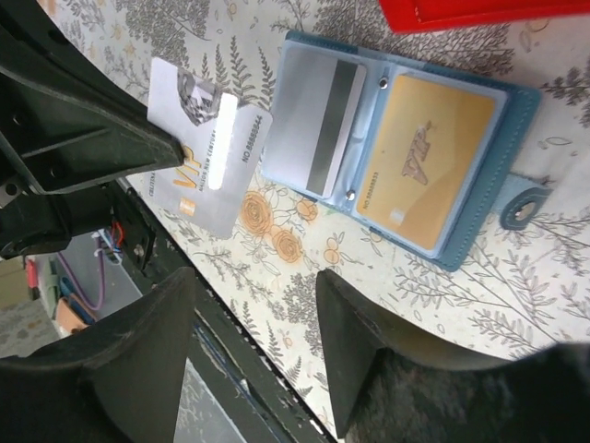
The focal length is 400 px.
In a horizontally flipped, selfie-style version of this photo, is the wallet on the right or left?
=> left
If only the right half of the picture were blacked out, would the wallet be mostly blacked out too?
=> yes
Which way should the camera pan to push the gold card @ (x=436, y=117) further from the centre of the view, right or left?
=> left
